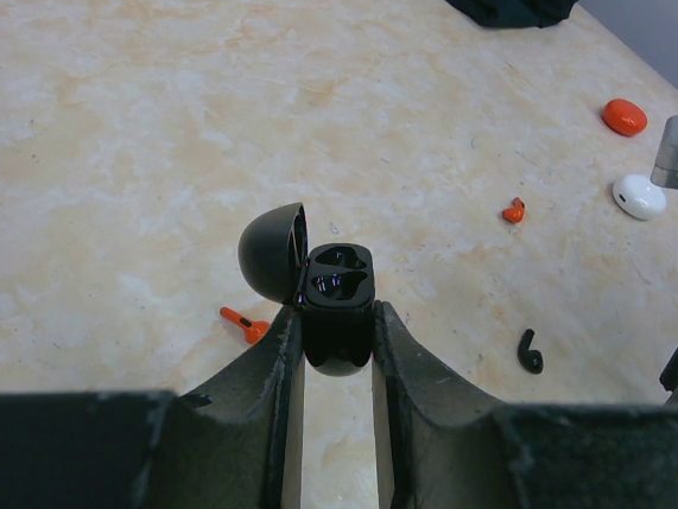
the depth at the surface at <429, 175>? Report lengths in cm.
39.1
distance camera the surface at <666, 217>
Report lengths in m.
0.453
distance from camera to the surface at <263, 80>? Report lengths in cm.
40.1
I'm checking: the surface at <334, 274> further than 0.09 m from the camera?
yes
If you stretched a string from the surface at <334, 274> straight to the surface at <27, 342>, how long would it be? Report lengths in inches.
7.6
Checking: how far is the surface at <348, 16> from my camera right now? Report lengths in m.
0.503
